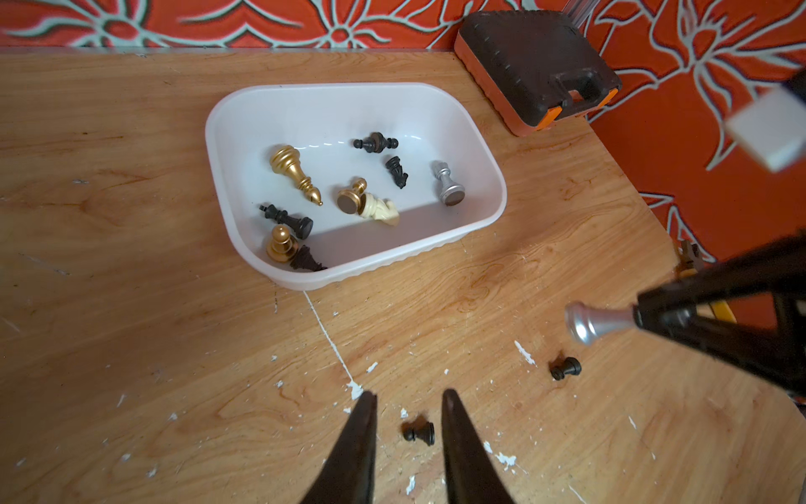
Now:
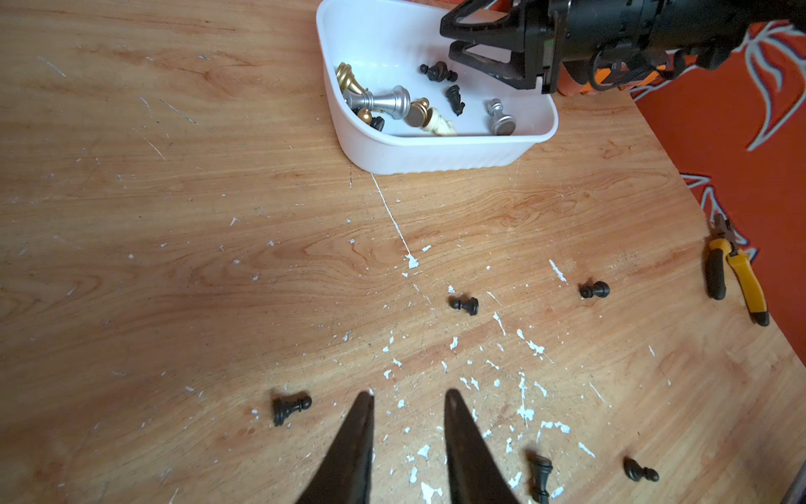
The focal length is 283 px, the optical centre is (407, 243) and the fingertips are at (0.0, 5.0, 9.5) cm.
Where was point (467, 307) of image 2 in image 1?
[423, 437]
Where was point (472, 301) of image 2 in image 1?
[426, 428]
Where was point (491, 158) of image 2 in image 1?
[439, 243]
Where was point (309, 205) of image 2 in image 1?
[223, 349]
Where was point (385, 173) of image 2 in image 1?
[317, 287]
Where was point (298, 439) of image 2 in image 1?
out of view
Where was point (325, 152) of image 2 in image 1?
[243, 272]
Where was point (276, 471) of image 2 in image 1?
out of view
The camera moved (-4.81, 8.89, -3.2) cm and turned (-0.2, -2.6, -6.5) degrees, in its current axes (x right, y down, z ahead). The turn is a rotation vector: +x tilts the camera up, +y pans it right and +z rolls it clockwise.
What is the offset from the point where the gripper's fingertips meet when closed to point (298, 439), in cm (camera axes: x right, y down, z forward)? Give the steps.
Match in image 1: out of view, so can't triangulate
Estimated depth ≈ 18.7 cm
Right of the camera ≈ -7.3 cm
Down from the camera ≈ 12.2 cm
From the fingertips = (right, down, depth) - fingertips = (-7.3, 12.2, 18.7) - (0.0, 5.0, 9.5) = (-7.3, 7.2, 9.2) cm
Between the fingers? no
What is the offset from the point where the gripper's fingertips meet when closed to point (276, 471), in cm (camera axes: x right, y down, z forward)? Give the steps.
Match in image 1: out of view, so can't triangulate
Estimated depth ≈ 17.8 cm
Right of the camera ≈ -8.3 cm
Down from the camera ≈ 13.4 cm
From the fingertips = (right, down, depth) - fingertips = (-8.3, 13.4, 17.8) - (0.0, 5.0, 9.5) = (-8.3, 8.4, 8.3) cm
Between the fingers? no
